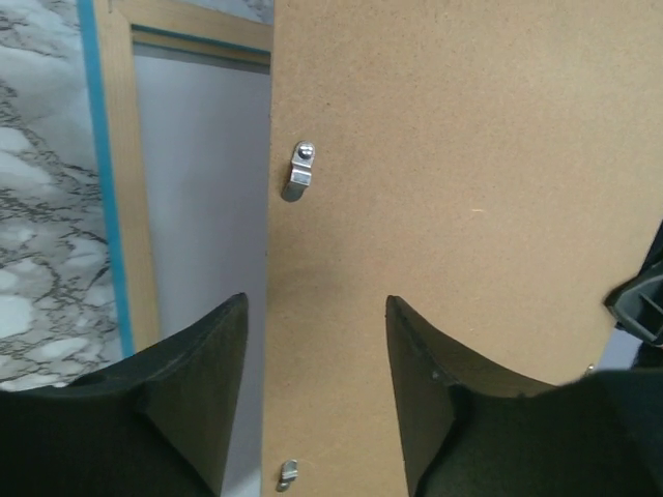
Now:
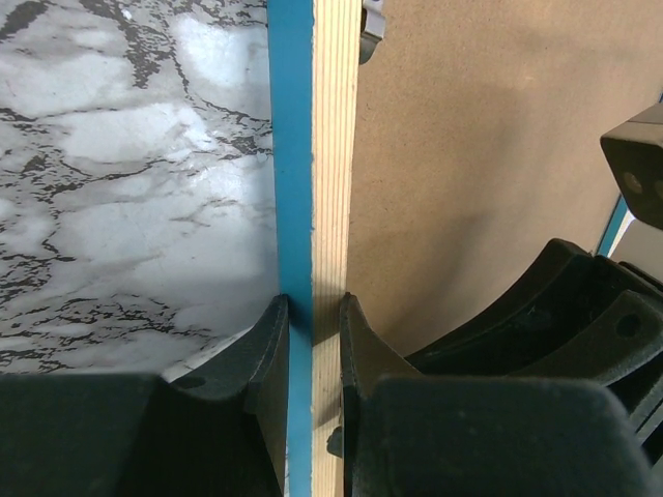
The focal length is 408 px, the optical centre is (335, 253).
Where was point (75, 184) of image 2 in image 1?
[111, 329]
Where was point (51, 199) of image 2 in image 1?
[102, 336]
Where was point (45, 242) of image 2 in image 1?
[97, 355]
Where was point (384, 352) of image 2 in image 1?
on the gripper
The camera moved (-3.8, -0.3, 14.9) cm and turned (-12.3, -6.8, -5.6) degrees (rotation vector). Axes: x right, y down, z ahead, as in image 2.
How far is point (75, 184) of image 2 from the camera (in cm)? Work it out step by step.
Same point in image 1: (111, 329)
Lens distortion: small
Without the rotation = (111, 329) rotated by (12.3, 6.8, 5.6) degrees = (171, 220)
Disparity in x = 171 − 75 = 96 px
Pixels from centre = 171 − 335 = -164 px
Depth = (focal length × move right − pixels from centre × move ahead) ÷ disparity = (408 × (-3.8) − (-164) × 14.9) ÷ 96 = (-1550.4 − (-2443.6)) ÷ 96 = 893.2 ÷ 96 = 9.3 cm
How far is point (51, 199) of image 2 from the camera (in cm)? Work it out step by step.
Same point in image 1: (102, 336)
Lens distortion: small
Without the rotation = (102, 336) rotated by (12.3, 6.8, 5.6) degrees = (163, 226)
Disparity in x = 163 − 51 = 112 px
Pixels from centre = 163 − 335 = -172 px
Depth = (focal length × move right − pixels from centre × move ahead) ÷ disparity = (408 × (-3.8) − (-172) × 14.9) ÷ 112 = (-1550.4 − (-2562.8)) ÷ 112 = 1012.4 ÷ 112 = 9.0 cm
